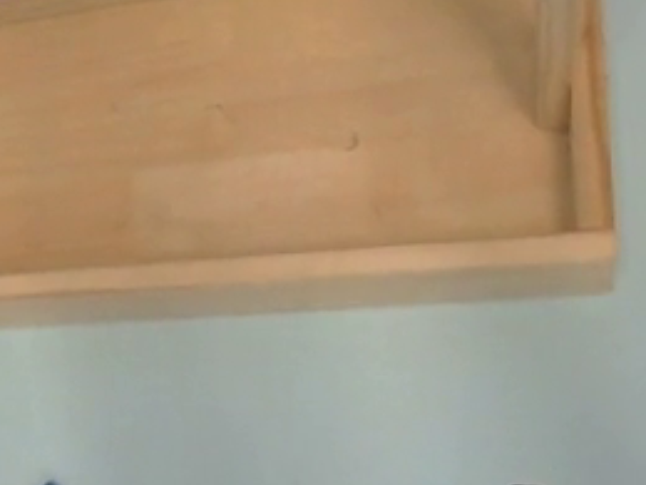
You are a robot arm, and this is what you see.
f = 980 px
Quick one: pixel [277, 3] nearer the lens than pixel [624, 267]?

Nope.

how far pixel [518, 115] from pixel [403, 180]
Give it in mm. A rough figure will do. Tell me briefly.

They're about 72 mm apart.

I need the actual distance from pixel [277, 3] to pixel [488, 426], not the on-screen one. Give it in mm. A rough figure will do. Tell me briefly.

About 298 mm.

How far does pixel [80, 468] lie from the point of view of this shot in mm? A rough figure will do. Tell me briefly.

550 mm or so.

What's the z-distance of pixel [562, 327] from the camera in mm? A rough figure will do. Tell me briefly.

526 mm or so.

